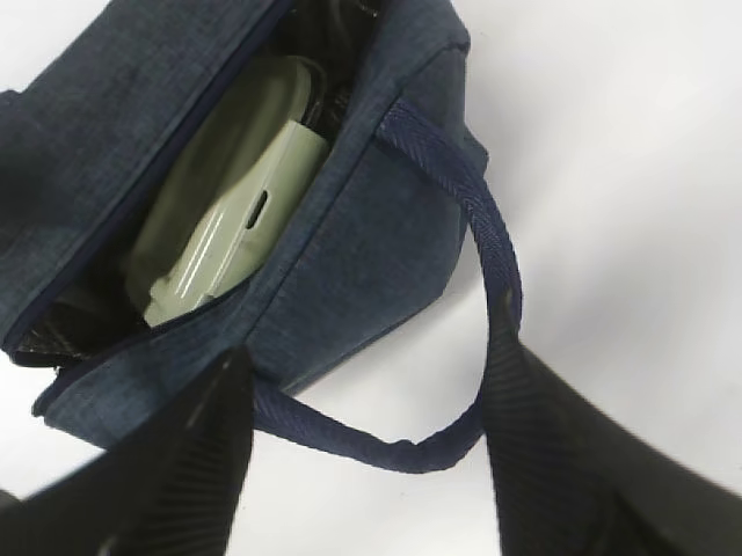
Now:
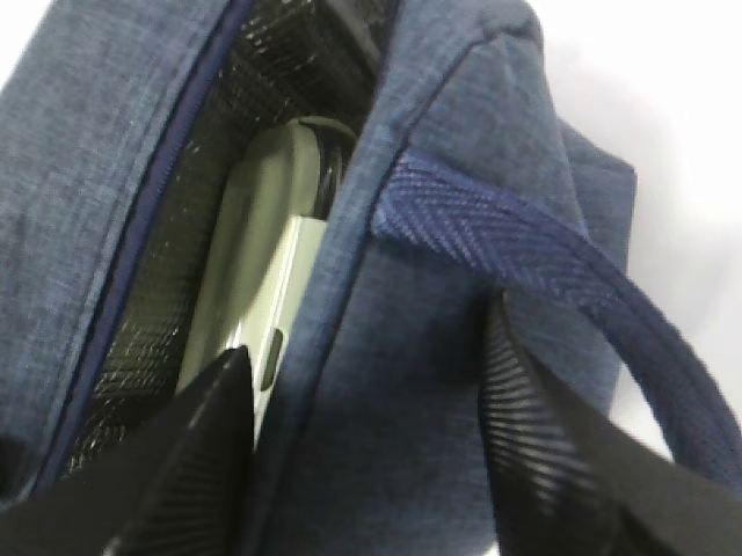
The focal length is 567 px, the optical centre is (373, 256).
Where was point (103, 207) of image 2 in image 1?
[192, 77]
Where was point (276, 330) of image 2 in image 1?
[264, 191]
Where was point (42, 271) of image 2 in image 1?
[137, 107]
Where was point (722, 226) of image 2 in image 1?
[535, 198]
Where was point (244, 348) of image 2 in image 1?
on the gripper
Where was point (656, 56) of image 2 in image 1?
[521, 77]
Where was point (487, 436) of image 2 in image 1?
on the gripper
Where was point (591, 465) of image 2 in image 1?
on the gripper
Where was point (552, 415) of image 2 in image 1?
on the gripper
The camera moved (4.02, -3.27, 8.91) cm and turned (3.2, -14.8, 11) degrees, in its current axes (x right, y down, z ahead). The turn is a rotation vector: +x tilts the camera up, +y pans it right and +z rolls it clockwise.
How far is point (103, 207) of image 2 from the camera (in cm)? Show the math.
Match in image 1: (192, 77)
Lens distortion: small
With the camera's turn undone = (192, 77) rotated by (-3.2, 14.8, -11) degrees = (319, 141)
Disparity in x = 319 - 103 = 216 px
Pixels from centre = 319 - 373 = -54 px
Depth = (focal length * move right - pixels from centre * move ahead) / disparity = (567 * 4.02 - (-54) * 8.91) / 216 = (2279.34 - (-481.14)) / 216 = 2760.48 / 216 = 12.8 cm
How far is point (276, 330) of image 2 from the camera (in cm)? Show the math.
Match in image 1: (264, 191)
Lens distortion: small
With the camera's turn undone = (264, 191) rotated by (-3.2, 14.8, -11) degrees = (404, 231)
Disparity in x = 404 - 276 = 128 px
Pixels from centre = 404 - 373 = 31 px
Depth = (focal length * move right - pixels from centre * move ahead) / disparity = (567 * 4.02 - 31 * 8.91) / 128 = (2279.34 - 276.21) / 128 = 2003.13 / 128 = 15.6 cm
